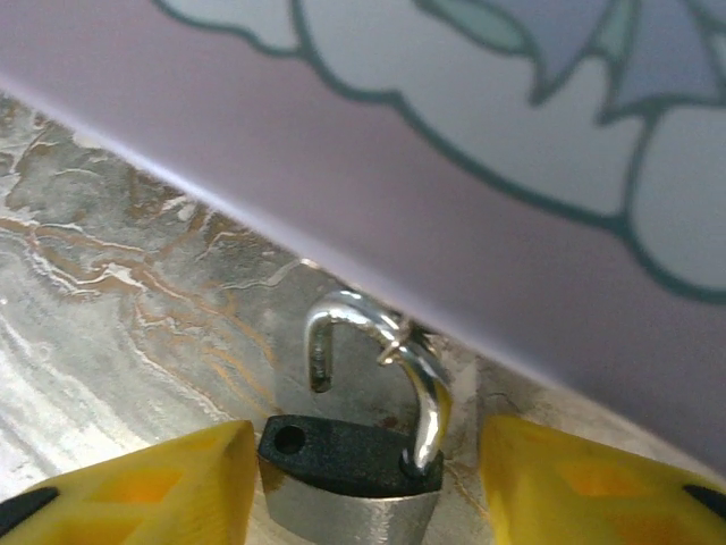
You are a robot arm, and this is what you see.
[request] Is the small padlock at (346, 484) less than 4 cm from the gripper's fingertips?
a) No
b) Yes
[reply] b
